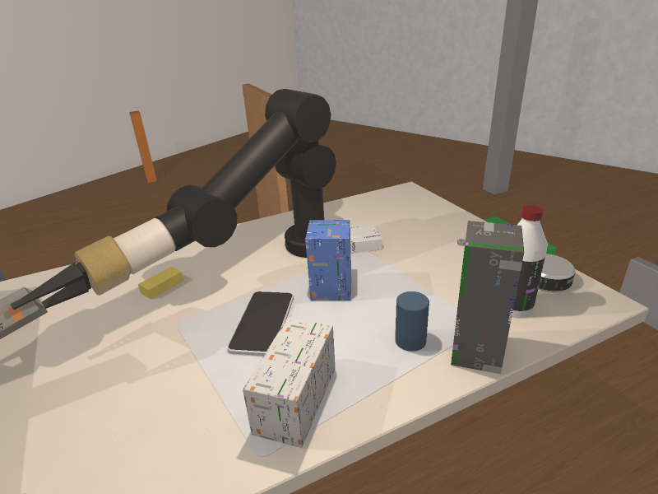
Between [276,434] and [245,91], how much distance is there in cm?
224.5

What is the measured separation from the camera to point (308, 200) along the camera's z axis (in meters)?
0.924

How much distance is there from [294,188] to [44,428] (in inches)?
22.45

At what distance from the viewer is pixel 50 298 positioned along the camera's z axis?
2.309ft

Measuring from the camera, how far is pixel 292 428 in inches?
21.73

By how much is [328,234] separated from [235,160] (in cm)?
21.0

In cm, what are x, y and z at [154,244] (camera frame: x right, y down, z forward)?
(-27.8, -0.5, 72.3)

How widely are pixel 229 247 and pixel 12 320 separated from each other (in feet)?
1.522

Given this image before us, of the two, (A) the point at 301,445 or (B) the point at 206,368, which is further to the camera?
(B) the point at 206,368

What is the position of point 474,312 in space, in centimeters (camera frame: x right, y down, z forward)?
(19.8, 8.9, 61.9)

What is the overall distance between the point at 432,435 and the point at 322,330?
1.068 meters

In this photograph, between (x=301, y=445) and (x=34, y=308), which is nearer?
(x=301, y=445)

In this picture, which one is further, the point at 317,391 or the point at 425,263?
the point at 425,263

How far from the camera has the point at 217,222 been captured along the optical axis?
2.522ft

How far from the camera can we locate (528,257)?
0.706 metres

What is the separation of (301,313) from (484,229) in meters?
0.350

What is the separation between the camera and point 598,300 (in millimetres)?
797

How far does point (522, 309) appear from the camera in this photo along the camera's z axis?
2.477 feet

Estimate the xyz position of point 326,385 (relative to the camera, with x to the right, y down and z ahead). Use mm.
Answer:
(-3, 197, 646)

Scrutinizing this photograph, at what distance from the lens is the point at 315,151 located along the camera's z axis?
86.5 centimetres

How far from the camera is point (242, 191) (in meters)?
0.799

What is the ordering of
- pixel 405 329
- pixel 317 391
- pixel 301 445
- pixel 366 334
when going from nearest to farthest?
pixel 301 445, pixel 317 391, pixel 405 329, pixel 366 334

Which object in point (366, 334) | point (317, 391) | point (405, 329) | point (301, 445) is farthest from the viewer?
point (366, 334)
